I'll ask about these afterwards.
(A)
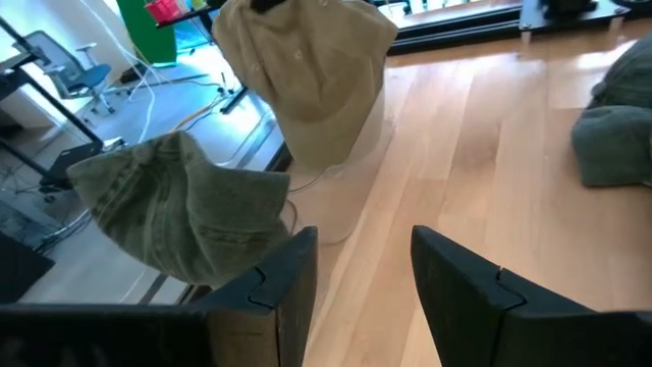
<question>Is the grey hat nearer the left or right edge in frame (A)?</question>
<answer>right</answer>
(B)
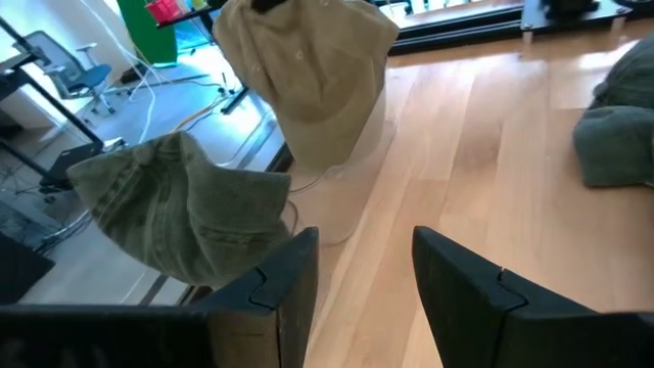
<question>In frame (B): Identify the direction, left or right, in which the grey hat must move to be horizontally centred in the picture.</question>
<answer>left</answer>
